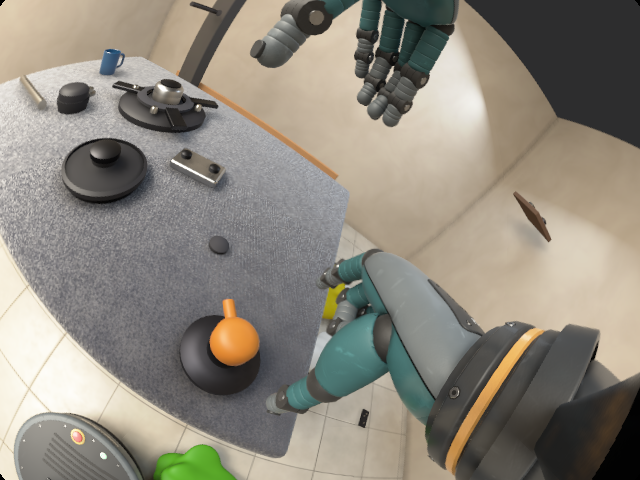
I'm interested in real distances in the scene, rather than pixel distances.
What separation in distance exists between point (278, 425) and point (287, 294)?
0.806 ft

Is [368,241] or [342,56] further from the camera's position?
[368,241]

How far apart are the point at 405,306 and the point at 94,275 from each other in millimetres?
395

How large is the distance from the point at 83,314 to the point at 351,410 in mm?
1292

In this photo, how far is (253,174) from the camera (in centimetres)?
64.6

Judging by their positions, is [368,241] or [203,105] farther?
[368,241]

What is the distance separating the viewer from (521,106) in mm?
1318

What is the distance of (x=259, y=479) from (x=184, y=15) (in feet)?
11.31

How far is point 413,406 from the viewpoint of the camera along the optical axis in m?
0.06

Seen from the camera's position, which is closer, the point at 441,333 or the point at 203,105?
the point at 441,333

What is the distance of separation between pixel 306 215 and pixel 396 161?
1546 mm

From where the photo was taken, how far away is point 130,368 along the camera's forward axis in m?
0.20

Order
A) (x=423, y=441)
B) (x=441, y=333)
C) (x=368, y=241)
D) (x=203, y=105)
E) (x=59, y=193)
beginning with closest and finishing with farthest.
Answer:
(x=441, y=333)
(x=59, y=193)
(x=203, y=105)
(x=423, y=441)
(x=368, y=241)

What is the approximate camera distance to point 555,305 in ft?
2.62

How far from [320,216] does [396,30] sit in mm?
602

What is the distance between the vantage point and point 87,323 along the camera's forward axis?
19.5cm

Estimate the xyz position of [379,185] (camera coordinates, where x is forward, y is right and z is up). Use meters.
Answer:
(2.069, 0.536, 0.491)

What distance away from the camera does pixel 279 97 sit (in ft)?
5.83

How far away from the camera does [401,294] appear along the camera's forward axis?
0.312 ft

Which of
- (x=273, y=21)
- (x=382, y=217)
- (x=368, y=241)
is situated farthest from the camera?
(x=368, y=241)

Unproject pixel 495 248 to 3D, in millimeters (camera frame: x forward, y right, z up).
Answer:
(1444, 1306, -63)

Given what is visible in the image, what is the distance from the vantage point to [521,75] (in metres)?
1.16

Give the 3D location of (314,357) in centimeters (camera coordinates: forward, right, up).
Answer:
(106.1, -2.7, -56.9)
